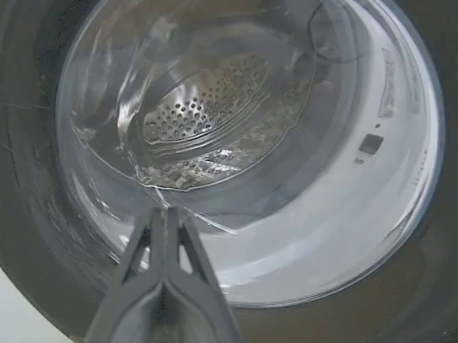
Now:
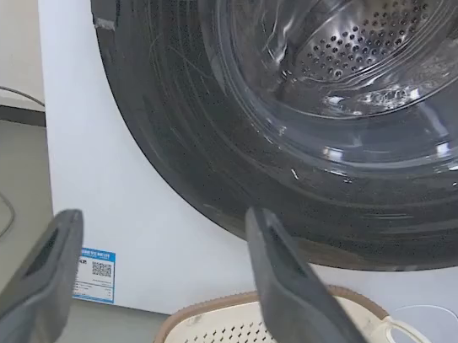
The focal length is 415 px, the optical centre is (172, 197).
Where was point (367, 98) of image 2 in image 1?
[194, 178]
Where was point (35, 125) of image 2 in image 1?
out of view
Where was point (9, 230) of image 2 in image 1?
out of view
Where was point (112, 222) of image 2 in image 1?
out of view
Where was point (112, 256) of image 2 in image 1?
out of view
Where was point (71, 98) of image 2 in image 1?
out of view
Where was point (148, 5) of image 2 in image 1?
out of view
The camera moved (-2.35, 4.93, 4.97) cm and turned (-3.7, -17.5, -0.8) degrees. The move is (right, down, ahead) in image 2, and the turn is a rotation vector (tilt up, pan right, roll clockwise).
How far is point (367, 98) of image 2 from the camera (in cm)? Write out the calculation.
Match in image 1: (194, 178)
Lens distortion: small
With the camera's turn undone = (194, 178) rotated by (3.7, 17.5, 0.8) degrees = (328, 150)
Parallax in y = 150 - 98 = 52 px
Pixels from centre = 150 - 197 = -47 px
Depth = (focal length * move down - pixels from centre * move ahead) / parallax = (415 * 4.93 - (-47) * 4.97) / 52 = (2045.95 - (-233.59)) / 52 = 2279.54 / 52 = 43.8 cm
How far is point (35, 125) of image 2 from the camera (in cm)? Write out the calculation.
Match in image 1: out of view, so can't triangulate
Estimated depth ~ 107.6 cm
